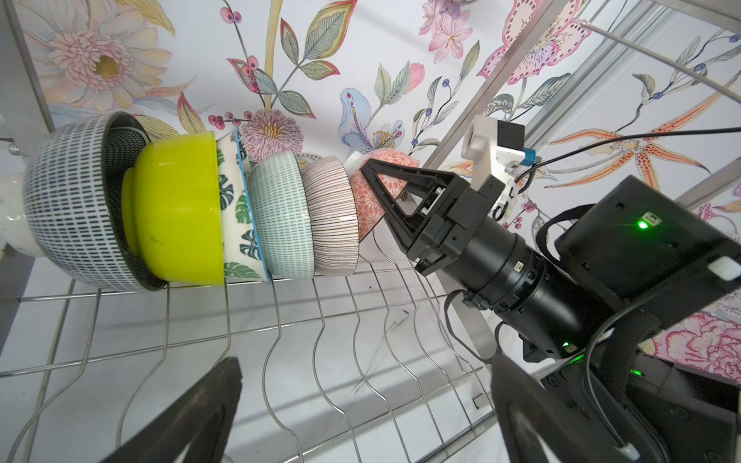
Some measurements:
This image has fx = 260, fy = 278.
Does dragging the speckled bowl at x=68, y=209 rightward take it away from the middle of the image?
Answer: No
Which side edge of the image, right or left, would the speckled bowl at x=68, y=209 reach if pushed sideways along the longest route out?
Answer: Right
